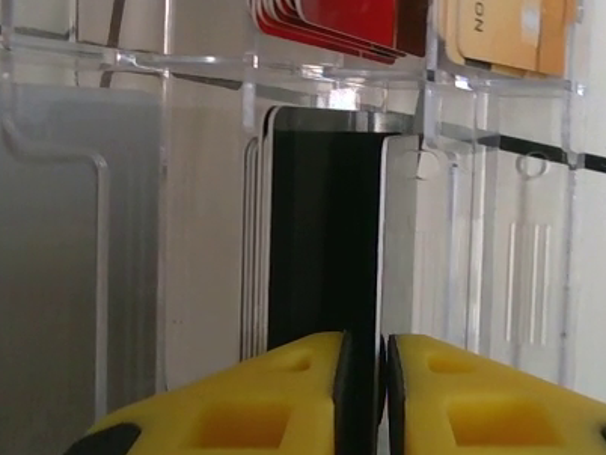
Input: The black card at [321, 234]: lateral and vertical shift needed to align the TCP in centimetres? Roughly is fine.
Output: left by 1 centimeter; up by 2 centimeters
